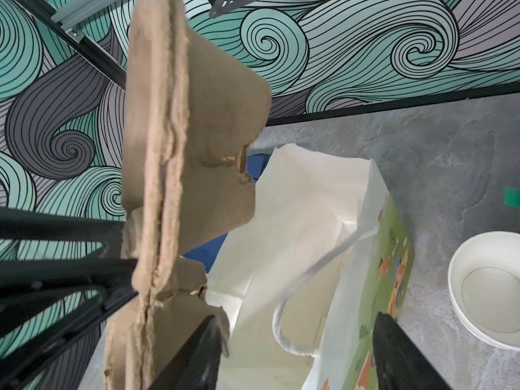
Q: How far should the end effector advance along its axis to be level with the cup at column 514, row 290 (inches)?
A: Around 5.4 inches.
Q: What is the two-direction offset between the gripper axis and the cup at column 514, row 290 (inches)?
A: 9.2 inches right; 5.5 inches down.
